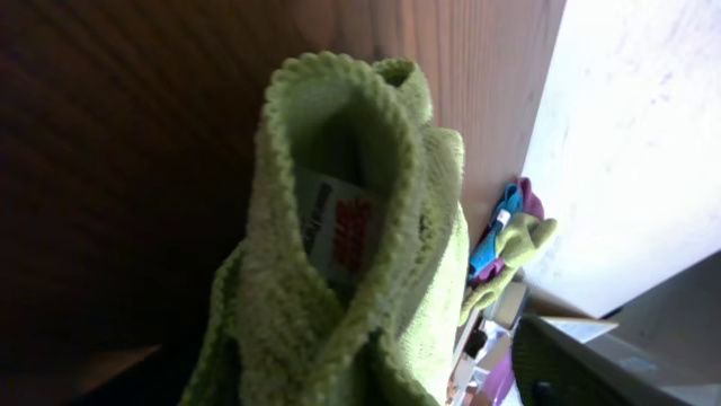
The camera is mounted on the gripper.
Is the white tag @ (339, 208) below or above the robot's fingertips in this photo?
In the photo, the white tag @ (339, 208) is above the robot's fingertips.
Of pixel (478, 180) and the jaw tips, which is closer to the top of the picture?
Pixel (478, 180) is nearer the top of the picture than the jaw tips.
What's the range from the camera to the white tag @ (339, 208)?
Depth: 7.1 cm.
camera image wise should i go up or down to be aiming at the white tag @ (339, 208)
Up, as the camera sees it.
